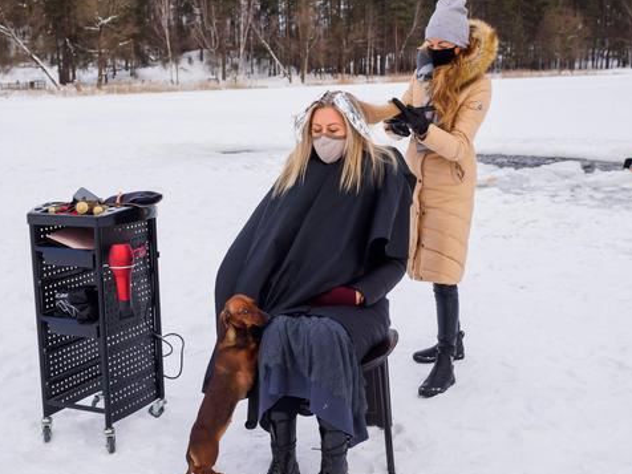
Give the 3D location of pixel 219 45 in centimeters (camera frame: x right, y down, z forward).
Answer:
(-570, -1134, 4302)

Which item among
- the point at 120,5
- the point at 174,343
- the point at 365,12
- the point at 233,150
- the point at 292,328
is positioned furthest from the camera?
the point at 365,12

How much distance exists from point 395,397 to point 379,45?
46.7m

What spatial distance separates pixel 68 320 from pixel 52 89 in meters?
31.4

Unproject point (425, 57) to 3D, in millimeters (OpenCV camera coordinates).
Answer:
(504, -824, 3305)

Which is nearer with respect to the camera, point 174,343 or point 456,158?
point 456,158

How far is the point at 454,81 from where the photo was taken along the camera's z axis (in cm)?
319

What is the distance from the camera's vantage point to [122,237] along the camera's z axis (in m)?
2.84

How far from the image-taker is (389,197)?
102 inches

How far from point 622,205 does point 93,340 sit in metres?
5.83

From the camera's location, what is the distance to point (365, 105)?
2904 millimetres

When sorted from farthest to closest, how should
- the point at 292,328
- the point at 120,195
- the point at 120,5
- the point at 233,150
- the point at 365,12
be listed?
the point at 365,12, the point at 120,5, the point at 233,150, the point at 120,195, the point at 292,328

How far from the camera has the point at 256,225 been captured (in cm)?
274

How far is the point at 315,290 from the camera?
2.53m

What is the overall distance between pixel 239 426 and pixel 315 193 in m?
1.10

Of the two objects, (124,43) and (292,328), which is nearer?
(292,328)

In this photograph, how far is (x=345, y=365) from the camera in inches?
91.0

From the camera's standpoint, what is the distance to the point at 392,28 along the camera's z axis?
47.1 metres

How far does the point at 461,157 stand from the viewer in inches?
122

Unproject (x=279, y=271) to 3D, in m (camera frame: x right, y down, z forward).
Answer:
(-0.13, 0.12, 2.59)

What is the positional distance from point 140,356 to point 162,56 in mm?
44521

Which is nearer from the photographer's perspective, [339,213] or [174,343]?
[339,213]

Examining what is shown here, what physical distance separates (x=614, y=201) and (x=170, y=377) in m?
5.71
